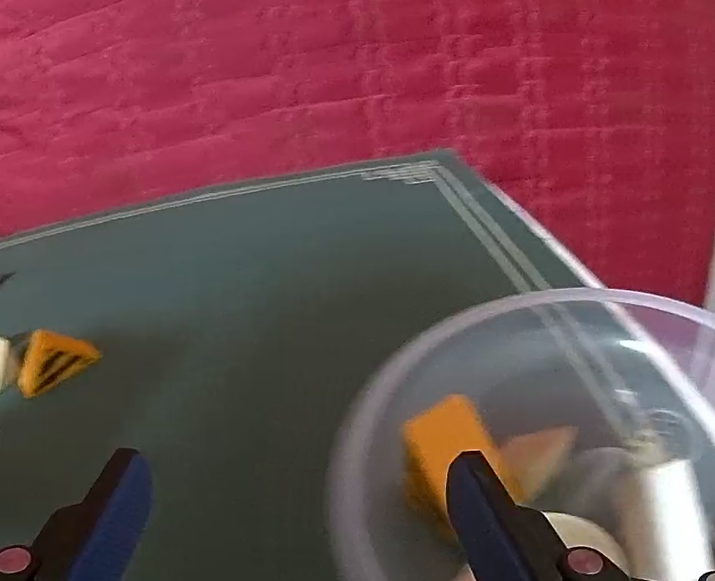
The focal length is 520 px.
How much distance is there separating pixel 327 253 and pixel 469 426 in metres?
0.243

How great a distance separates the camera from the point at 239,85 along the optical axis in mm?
563

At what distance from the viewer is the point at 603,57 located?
1.929 feet

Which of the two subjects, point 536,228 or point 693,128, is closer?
point 536,228

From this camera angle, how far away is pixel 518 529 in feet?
0.270

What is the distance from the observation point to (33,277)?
1.469 ft

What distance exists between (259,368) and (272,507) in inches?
3.95

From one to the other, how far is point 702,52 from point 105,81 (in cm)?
83.4

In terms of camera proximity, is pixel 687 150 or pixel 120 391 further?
pixel 687 150

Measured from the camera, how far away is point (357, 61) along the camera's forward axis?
569mm

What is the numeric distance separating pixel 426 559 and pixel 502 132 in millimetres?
563

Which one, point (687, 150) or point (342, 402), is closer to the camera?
point (342, 402)

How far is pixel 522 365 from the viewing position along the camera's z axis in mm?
257

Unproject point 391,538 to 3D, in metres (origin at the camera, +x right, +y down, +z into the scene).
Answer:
(0.014, 0.091, 0.175)

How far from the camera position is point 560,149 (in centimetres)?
63.7

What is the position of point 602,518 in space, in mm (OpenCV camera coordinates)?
(102, 89, 177)

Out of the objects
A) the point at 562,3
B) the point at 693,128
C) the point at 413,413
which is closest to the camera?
the point at 413,413

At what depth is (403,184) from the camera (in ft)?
1.716

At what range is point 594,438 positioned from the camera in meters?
0.216

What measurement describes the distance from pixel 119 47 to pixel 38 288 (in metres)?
0.306

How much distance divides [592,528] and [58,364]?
1.024ft

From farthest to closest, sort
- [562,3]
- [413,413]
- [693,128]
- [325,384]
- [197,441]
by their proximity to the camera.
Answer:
[693,128] > [562,3] > [325,384] > [197,441] > [413,413]

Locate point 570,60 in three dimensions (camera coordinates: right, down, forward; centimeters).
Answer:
(28.4, -30.1, 58.8)
